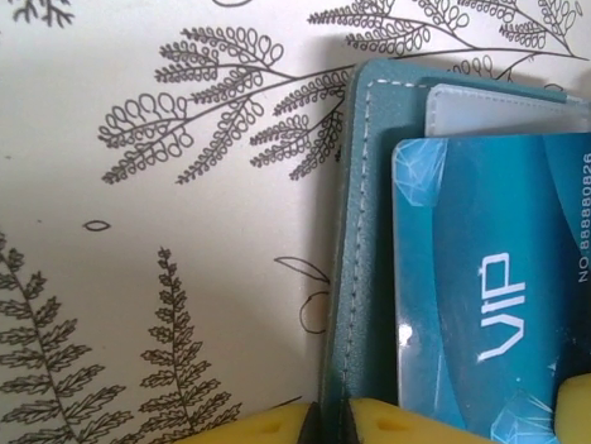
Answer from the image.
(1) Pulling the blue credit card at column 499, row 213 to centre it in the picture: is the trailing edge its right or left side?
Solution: right
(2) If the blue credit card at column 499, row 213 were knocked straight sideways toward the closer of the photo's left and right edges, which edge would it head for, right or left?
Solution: right
